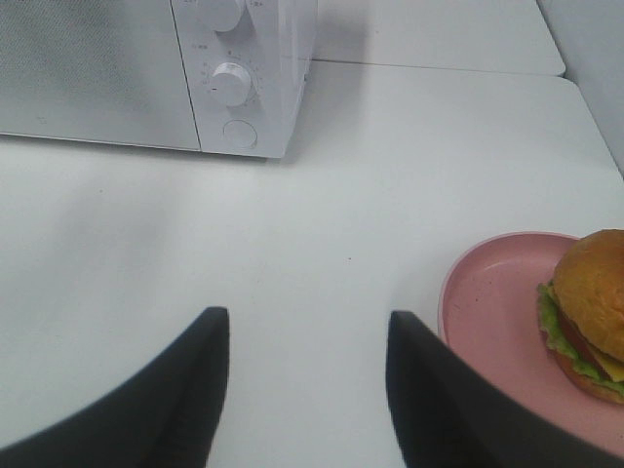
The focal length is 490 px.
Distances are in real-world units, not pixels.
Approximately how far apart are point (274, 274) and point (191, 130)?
18.0 cm

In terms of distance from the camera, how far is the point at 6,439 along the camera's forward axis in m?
0.337

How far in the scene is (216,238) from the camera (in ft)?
1.523

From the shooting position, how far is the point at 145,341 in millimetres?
391

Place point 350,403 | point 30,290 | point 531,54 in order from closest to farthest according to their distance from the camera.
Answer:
point 350,403 < point 30,290 < point 531,54

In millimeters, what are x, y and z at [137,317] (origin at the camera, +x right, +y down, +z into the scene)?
(-144, 84, 406)

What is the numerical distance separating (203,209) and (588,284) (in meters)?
0.341

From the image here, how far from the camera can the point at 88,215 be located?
1.605 feet

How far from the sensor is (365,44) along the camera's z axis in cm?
71.1

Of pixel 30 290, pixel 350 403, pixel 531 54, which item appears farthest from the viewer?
pixel 531 54

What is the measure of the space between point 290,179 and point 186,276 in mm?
155

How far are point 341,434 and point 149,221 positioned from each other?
0.270m

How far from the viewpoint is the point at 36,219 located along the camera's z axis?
19.22 inches

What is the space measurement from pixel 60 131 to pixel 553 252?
1.629 feet

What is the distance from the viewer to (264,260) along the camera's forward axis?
0.446 m

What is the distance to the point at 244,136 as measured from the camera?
50.1cm

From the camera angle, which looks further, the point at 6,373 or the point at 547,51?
the point at 547,51

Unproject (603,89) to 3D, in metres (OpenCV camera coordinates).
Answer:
(0.341, -0.149, 0.578)

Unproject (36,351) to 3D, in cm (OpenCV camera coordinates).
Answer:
(-21.6, 10.6, 38.7)

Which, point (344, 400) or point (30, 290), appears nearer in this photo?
point (344, 400)

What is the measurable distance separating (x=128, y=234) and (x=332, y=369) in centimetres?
23.7

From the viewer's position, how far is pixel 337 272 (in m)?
0.436
